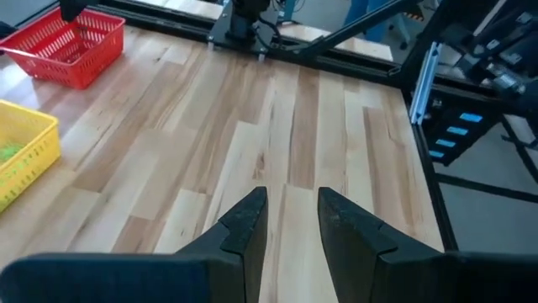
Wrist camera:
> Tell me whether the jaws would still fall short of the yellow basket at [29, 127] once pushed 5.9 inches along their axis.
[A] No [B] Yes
B
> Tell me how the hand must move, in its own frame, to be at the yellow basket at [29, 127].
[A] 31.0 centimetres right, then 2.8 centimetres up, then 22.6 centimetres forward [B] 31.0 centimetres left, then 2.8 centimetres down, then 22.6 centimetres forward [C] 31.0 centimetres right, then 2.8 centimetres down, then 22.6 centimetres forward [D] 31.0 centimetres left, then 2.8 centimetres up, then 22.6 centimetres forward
B
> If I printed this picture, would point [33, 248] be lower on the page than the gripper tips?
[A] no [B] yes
B
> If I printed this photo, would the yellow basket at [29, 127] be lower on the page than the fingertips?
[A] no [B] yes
A
